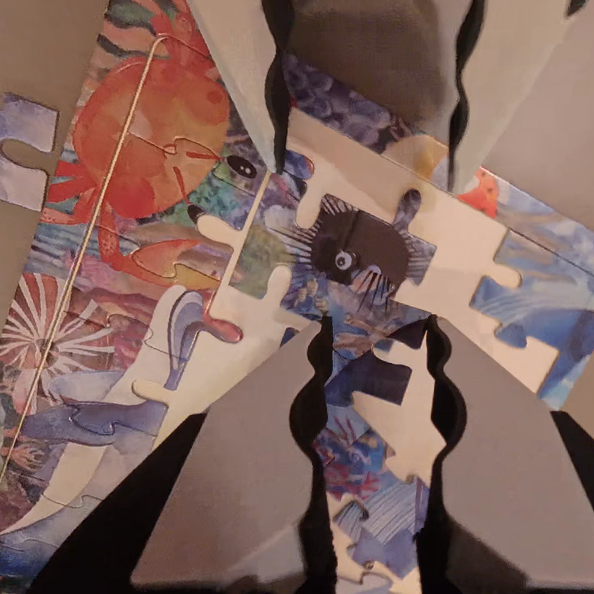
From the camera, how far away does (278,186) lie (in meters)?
0.177

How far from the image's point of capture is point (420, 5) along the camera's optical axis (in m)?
0.169

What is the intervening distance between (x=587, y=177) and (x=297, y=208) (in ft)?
0.381

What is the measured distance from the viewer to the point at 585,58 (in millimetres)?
166

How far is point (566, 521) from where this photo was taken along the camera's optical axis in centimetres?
5.9

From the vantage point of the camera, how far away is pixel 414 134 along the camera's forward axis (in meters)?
0.173

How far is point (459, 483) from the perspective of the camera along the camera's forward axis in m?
0.069

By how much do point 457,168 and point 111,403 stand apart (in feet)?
0.511

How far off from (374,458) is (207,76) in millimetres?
158

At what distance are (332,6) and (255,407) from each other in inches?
5.73

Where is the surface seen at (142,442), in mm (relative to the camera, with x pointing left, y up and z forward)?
(60, -61, 189)

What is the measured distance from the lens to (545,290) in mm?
174

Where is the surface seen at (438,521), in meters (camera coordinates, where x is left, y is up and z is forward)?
(-0.025, -0.039, 0.069)

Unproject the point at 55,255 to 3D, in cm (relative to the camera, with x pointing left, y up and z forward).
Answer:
(8.4, 1.2, 18.5)

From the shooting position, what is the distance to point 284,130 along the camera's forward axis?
0.492 feet

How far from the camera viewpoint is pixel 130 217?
182 mm
